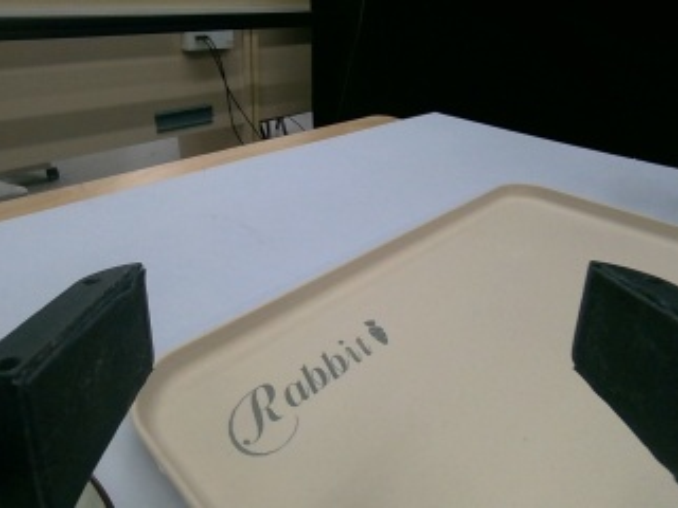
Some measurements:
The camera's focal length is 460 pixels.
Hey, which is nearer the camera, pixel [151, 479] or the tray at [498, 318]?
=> pixel [151, 479]
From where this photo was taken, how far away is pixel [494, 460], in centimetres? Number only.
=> 18.4
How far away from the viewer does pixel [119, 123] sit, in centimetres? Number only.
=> 129.2
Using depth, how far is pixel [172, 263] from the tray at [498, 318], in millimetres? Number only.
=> 205
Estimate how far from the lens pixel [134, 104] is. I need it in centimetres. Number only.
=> 130.0
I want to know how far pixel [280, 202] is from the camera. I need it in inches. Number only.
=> 15.4
